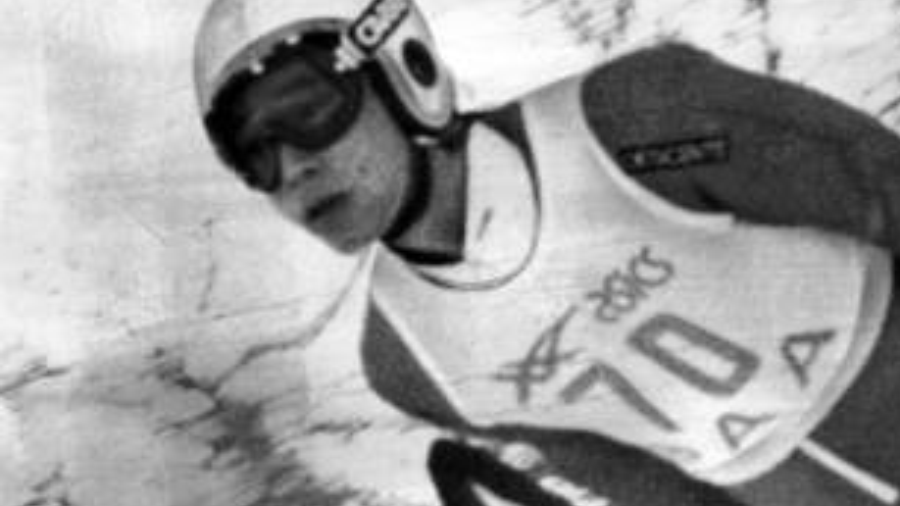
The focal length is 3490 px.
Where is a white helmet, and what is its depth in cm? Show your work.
Position in the image: (325, 10)
Edge pixels: (213, 1), (448, 72)
Apparent span = √((448 − 213)² + (72 − 1)²) = 245 px
Real span ≈ 25.3 cm
Depth = focal length × real span / apparent span = 3490 × 25.3 / 245 = 360.4 cm
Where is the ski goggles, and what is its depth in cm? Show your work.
Position in the image: (283, 110)
Edge pixels: (219, 157), (360, 72)
Apparent span = √((360 − 219)² + (157 − 72)²) = 165 px
Real span ≈ 16.8 cm
Depth = focal length × real span / apparent span = 3490 × 16.8 / 165 = 355.3 cm
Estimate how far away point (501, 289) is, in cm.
360.4
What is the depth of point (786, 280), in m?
3.61
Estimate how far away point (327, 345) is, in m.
3.70
